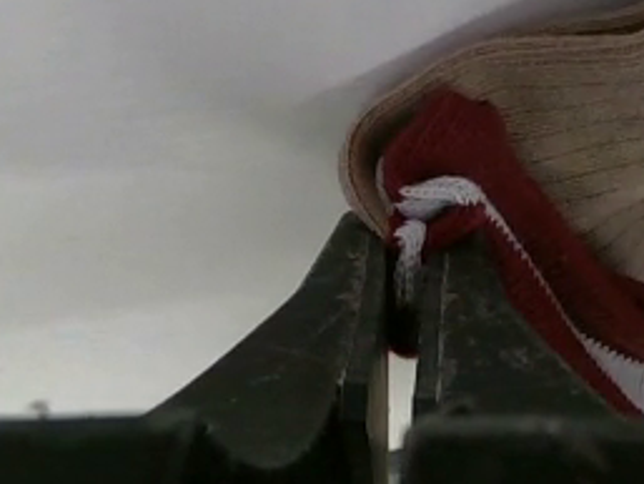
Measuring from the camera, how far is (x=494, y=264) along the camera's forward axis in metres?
0.132

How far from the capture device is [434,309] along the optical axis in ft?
0.342

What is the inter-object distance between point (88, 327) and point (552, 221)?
8.7 centimetres

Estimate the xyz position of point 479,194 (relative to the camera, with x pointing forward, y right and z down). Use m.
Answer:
(0.140, 0.023, -0.007)

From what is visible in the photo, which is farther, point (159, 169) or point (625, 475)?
point (159, 169)

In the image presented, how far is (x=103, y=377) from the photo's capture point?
20.1 cm

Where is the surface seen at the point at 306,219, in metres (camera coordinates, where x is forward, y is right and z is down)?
(0.165, -0.002, -0.004)

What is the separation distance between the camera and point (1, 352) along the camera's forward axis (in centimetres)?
18.9

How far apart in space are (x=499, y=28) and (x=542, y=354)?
2.29 inches

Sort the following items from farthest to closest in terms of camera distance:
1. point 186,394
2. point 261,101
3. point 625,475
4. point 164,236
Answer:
point 164,236 > point 261,101 > point 186,394 > point 625,475

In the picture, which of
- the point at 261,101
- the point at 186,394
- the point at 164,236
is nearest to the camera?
the point at 186,394

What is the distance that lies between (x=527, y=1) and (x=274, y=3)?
0.112 feet

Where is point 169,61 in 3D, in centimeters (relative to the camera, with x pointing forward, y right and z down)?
(13.4, -2.0, -2.4)

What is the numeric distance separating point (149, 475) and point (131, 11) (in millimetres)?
95

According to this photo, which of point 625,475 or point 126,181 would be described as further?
point 126,181

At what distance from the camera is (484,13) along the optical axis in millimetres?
131

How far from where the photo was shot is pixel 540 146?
0.146m

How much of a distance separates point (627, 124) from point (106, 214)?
8.2cm

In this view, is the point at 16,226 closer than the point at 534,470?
No

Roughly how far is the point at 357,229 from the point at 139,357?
7.4cm

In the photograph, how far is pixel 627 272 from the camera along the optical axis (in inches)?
6.58

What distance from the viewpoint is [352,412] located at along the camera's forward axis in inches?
3.29

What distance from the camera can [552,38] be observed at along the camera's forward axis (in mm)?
131
